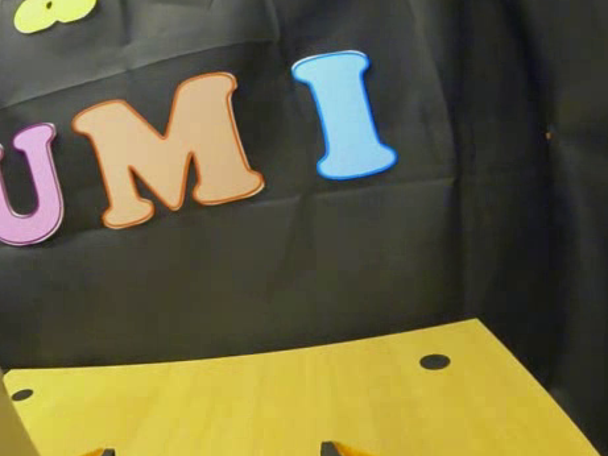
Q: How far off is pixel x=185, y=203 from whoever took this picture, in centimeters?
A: Looks like 81 centimeters.
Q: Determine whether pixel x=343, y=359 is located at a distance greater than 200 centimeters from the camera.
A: No.
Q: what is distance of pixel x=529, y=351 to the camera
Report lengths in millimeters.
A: The camera is 865 millimeters from pixel x=529, y=351.
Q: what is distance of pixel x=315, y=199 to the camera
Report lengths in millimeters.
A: 811 millimeters from the camera.
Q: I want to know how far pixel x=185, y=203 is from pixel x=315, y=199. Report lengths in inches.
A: They're about 10 inches apart.
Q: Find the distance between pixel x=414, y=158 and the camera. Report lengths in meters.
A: Looks like 0.80 meters.
